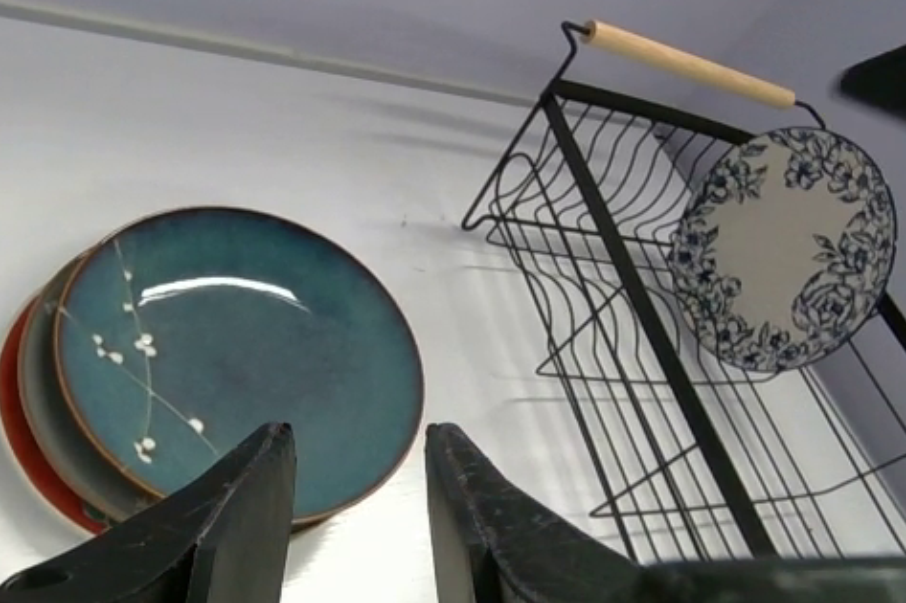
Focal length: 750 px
From the viewpoint of this photo, the dark teal plate near column 209, row 324 is 17.8 inches away.
Aligning the TCP with the dark teal plate near column 209, row 324 requires a shift to the left.
